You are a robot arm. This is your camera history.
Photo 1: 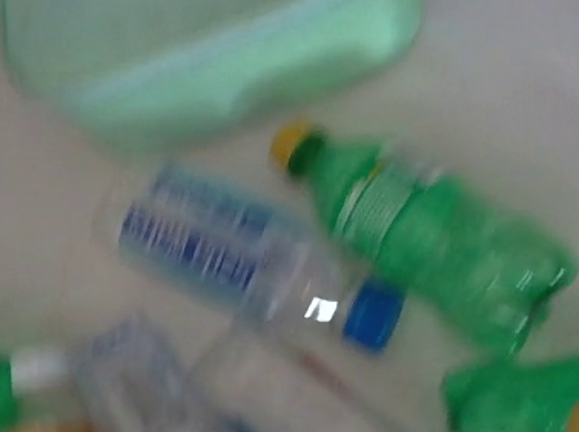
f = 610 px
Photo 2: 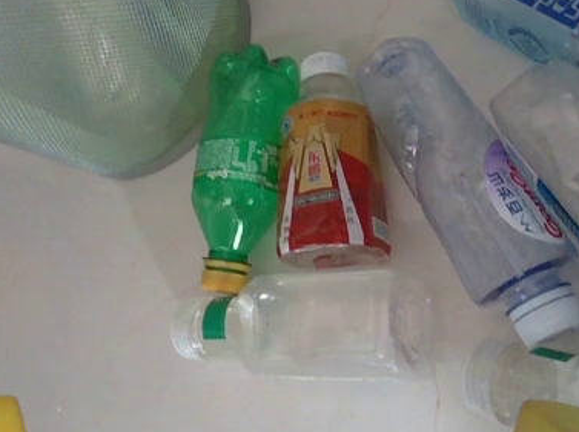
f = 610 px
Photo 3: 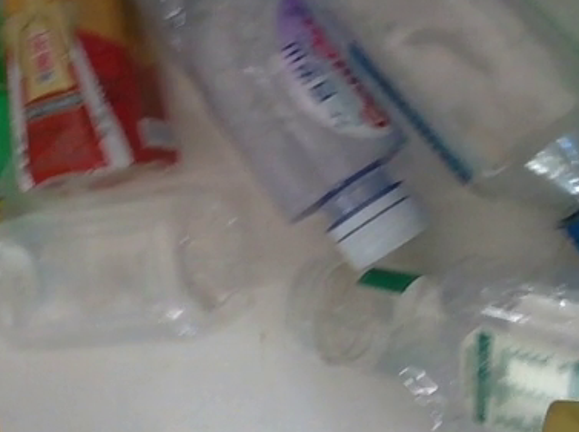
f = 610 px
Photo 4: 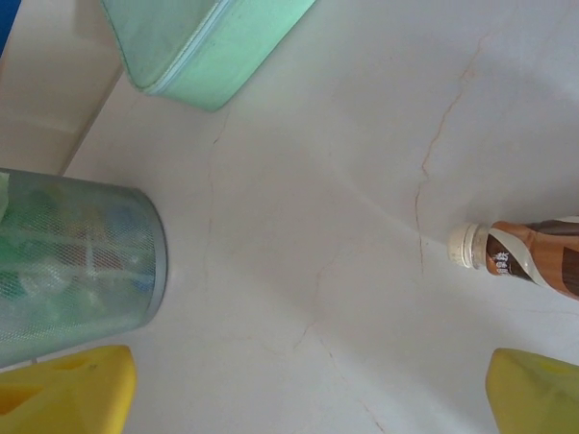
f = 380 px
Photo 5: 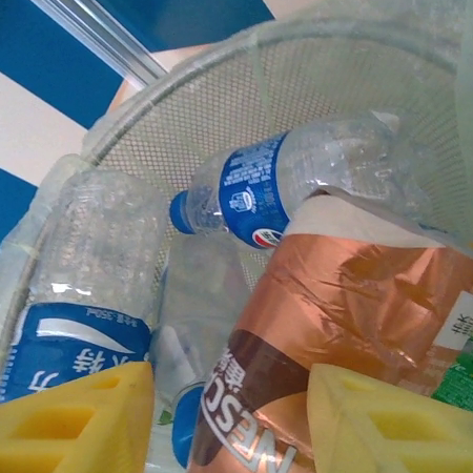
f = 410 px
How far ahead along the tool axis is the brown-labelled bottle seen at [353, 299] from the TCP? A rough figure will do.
In the gripper's forward direction, the gap from the tips to the brown-labelled bottle seen at [353, 299] measures 1 cm.

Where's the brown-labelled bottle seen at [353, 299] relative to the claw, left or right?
To grasp the brown-labelled bottle seen at [353, 299], the jaws have to slide right.

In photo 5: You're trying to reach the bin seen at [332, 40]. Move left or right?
To line up with the bin seen at [332, 40], the gripper must shift right.

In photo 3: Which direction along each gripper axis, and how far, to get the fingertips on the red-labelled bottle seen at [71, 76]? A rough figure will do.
Measured from the fingertips in the gripper frame, the red-labelled bottle seen at [71, 76] lies 7 cm left, 2 cm up and 16 cm forward.

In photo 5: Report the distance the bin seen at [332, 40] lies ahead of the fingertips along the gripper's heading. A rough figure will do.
Counting only the direction the gripper points, the bin seen at [332, 40] is ahead of the jaw tips by 11 cm.

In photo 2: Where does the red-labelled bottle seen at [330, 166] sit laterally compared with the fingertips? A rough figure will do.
To be in line with the red-labelled bottle seen at [330, 166], the fingertips should slide 3 cm right.

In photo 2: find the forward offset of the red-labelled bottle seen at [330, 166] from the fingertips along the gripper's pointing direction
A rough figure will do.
Ignoring sideways offset, the red-labelled bottle seen at [330, 166] is ahead of the fingertips along the approach axis by 24 cm.

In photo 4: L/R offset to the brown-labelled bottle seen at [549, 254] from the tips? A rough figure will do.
To line the gripper up with the brown-labelled bottle seen at [549, 254], it needs to move 14 cm right.

